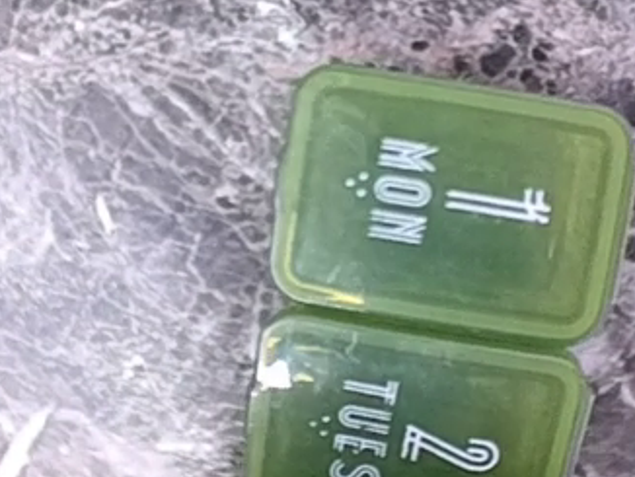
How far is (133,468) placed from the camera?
0.108 metres

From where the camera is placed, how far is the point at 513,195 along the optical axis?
0.072 meters

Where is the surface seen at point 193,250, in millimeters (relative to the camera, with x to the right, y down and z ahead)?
(-19, 2, 102)

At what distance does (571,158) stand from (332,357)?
0.036 meters

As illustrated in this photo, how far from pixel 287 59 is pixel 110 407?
2.50 inches

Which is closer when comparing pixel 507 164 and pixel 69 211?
pixel 507 164

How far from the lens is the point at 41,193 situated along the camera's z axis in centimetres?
10.2

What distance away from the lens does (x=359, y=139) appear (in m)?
0.074

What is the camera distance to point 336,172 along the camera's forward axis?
0.074 meters

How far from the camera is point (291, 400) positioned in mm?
78

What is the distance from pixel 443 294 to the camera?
0.243 feet

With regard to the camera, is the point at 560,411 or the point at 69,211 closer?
the point at 560,411

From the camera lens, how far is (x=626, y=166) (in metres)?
0.071

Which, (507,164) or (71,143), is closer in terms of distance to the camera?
(507,164)

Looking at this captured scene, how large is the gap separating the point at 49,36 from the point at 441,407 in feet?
0.266

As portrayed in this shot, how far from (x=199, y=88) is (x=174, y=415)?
5.2 cm

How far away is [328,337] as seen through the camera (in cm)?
7.6

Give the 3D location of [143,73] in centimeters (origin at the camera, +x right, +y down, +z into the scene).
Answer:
(-2.7, -2.5, 9.8)

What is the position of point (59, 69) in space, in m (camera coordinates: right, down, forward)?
(-0.042, -0.026, 0.099)

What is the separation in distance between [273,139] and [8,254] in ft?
0.160
